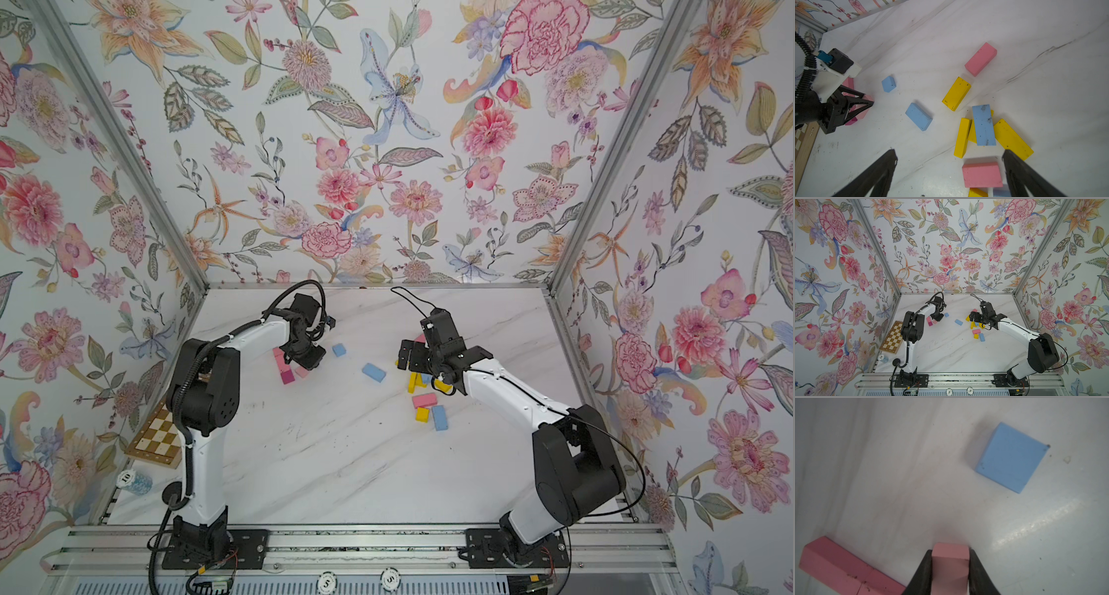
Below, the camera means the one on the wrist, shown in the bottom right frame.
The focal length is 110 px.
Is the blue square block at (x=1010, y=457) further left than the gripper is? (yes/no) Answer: No.
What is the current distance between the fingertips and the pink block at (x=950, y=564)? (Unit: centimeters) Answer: 1.2 cm in a straight line.
